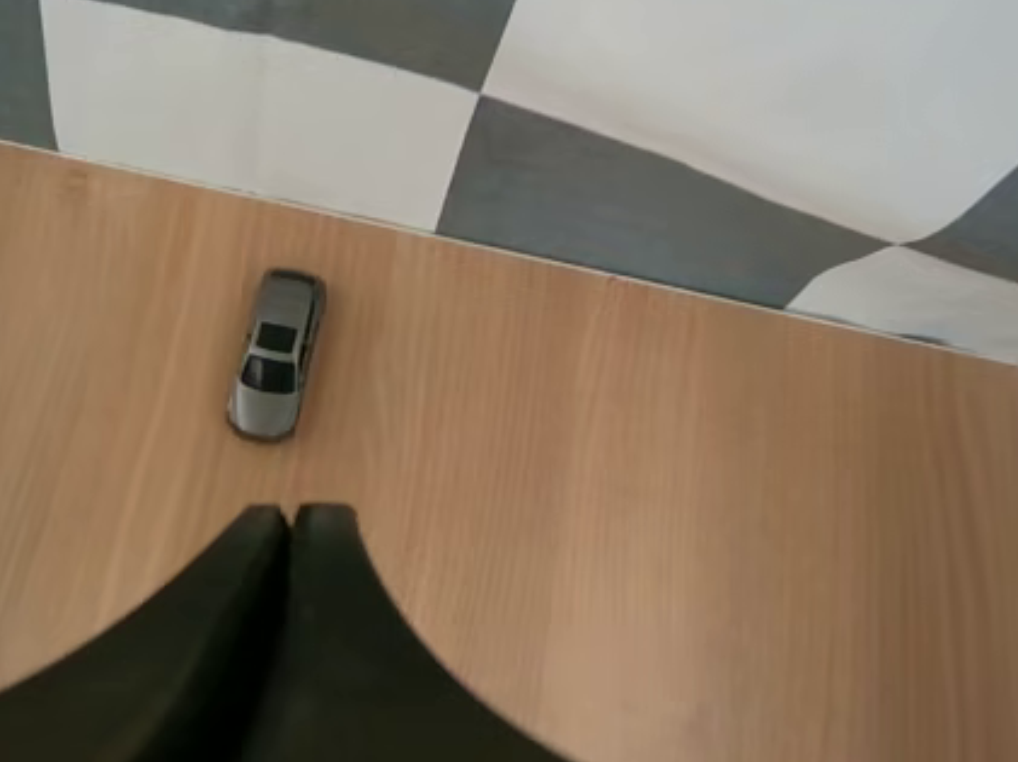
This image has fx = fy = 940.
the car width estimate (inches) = 0.9
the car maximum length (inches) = 2.5
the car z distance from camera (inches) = 13.9
